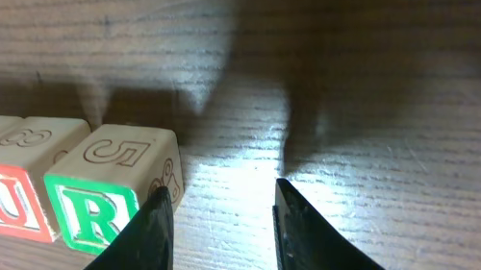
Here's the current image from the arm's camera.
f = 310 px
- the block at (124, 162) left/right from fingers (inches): left by 1.0
